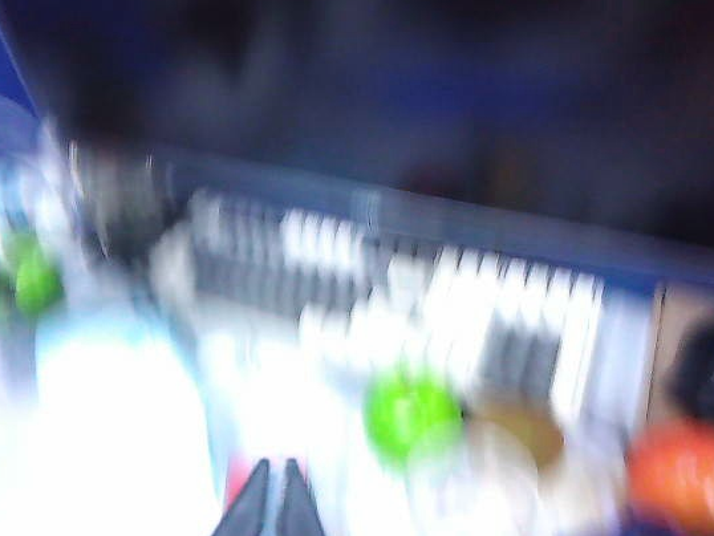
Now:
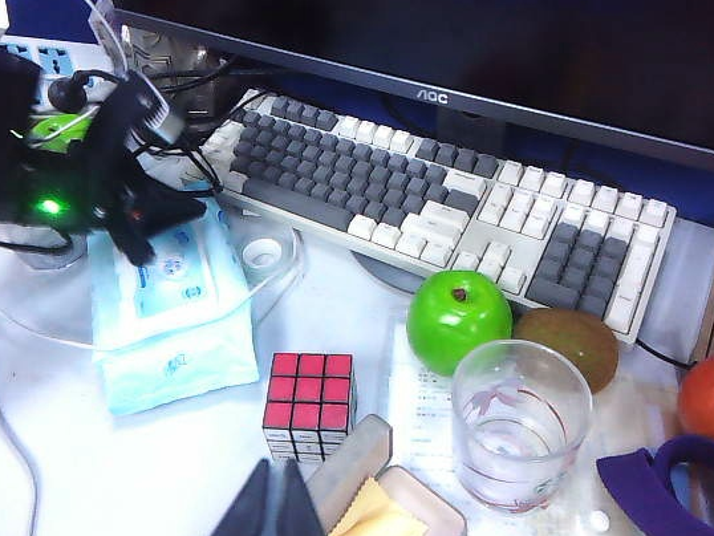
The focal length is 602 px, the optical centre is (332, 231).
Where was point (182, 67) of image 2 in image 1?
[130, 186]
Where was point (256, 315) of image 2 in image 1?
[213, 426]
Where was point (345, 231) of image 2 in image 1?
[296, 333]
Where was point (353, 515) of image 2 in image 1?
out of view
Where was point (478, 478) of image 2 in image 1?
out of view
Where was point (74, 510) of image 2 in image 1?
out of view
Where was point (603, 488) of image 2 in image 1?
out of view
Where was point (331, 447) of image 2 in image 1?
out of view
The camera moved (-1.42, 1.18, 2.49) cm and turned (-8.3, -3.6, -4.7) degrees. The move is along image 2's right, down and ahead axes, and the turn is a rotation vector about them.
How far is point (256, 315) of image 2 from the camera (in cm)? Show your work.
Match in image 1: (213, 426)
Lens distortion: small
With the camera's turn undone = (213, 426) rotated by (8.3, 3.6, 4.7) degrees = (244, 324)
Shift in x = 244 − 256 = -12 px
Pixels from centre = 244 − 332 = -88 px
Depth = (focal length × move right − pixels from centre × move ahead) ÷ shift = (602 × (-1.42) − (-88) × 2.49) ÷ (-12) = (-854.84 − (-219.12)) ÷ (-12) = -635.72 ÷ (-12) = 53.0 cm
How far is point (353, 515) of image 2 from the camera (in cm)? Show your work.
Match in image 1: out of view, so can't triangulate
Depth ≈ 39.4 cm
